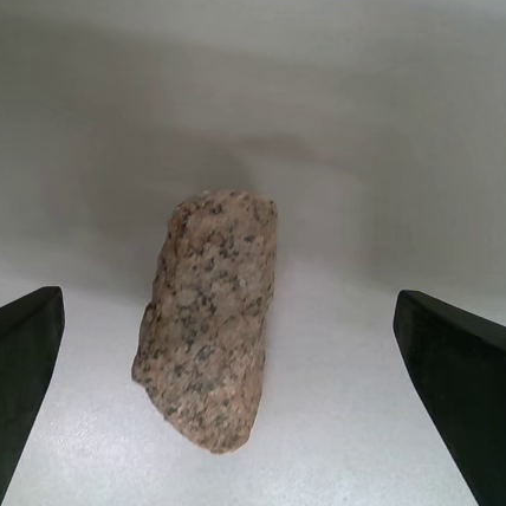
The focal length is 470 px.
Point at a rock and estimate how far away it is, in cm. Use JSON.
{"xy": [201, 349], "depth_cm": 10.3}
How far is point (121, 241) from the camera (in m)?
0.139
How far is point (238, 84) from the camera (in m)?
0.134
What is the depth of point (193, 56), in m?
0.135
